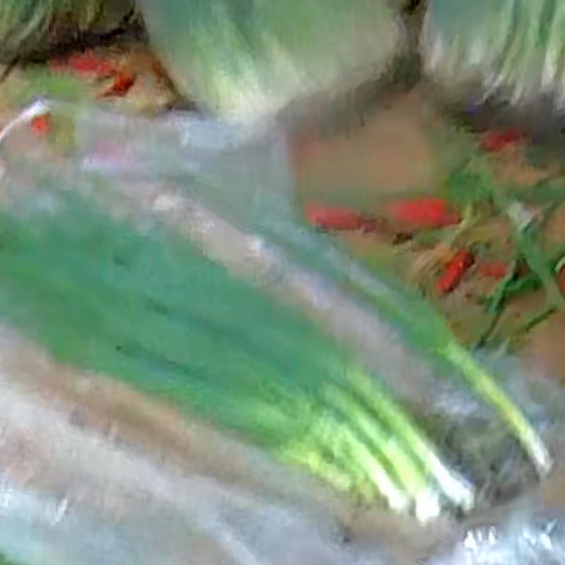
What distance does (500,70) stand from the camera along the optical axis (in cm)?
111.6

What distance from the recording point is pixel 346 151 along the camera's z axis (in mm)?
1221

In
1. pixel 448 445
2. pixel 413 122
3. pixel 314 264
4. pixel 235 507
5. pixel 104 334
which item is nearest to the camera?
pixel 235 507

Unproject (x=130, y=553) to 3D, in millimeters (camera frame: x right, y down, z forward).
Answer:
(-109, 193, 617)

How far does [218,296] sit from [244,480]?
0.255m

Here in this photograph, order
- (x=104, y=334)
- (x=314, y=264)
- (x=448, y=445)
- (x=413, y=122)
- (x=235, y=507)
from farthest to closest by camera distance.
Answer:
(x=413, y=122), (x=314, y=264), (x=104, y=334), (x=448, y=445), (x=235, y=507)

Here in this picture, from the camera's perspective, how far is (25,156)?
1054mm

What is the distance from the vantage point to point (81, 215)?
100.9cm

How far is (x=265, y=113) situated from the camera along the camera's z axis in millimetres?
1126

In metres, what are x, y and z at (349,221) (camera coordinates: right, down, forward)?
(0.080, -0.073, 1.033)

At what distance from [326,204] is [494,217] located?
210 millimetres

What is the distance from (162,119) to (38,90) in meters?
0.283

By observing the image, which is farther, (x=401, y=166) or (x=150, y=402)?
(x=401, y=166)

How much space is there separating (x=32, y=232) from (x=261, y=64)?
1.137ft

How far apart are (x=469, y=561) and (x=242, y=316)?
45.9 cm

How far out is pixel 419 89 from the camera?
119.3 centimetres

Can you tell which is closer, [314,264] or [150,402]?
[150,402]

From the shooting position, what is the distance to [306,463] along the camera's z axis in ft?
2.271

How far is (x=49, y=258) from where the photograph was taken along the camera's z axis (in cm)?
93.4

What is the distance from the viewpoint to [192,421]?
2.391 feet

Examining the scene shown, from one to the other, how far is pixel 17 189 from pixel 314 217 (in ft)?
1.207

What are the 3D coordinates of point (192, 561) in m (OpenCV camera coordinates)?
(-0.063, 0.195, 0.608)

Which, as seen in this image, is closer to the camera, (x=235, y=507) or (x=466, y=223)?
(x=235, y=507)
